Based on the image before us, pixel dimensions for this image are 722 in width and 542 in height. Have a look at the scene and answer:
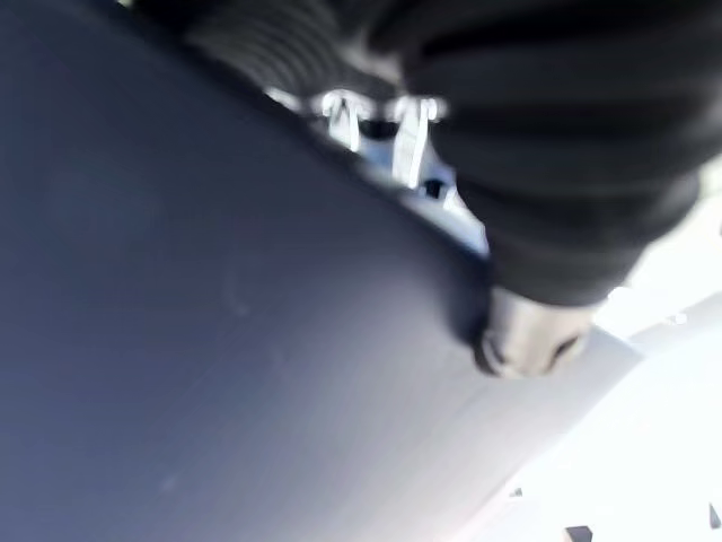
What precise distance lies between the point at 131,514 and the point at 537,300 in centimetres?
14.0

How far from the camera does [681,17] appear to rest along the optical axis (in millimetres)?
63

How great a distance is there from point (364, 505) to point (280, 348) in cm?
13.0

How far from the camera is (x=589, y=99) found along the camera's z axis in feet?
0.190

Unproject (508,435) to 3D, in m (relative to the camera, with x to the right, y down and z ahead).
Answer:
(0.078, 0.088, 0.193)

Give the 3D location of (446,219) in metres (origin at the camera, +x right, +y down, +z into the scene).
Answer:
(0.019, -0.015, 0.085)

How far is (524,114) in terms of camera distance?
0.072 m

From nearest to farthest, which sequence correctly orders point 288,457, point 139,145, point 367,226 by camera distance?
point 139,145 → point 367,226 → point 288,457

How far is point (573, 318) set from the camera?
0.088 meters

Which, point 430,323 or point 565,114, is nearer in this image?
point 565,114

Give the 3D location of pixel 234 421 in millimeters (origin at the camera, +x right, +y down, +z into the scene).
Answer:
(-37, 39, 94)

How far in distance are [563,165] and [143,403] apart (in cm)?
12.0

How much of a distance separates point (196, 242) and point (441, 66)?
0.197 feet

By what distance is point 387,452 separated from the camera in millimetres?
167

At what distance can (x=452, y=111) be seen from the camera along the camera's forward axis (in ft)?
0.224

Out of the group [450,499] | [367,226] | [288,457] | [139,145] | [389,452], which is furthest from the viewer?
[450,499]

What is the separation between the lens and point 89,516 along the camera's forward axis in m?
0.089

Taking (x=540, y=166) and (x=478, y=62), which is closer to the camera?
(x=478, y=62)

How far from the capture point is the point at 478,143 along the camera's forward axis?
0.232ft

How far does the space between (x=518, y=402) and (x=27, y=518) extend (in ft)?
0.633

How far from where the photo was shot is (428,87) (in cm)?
6.4
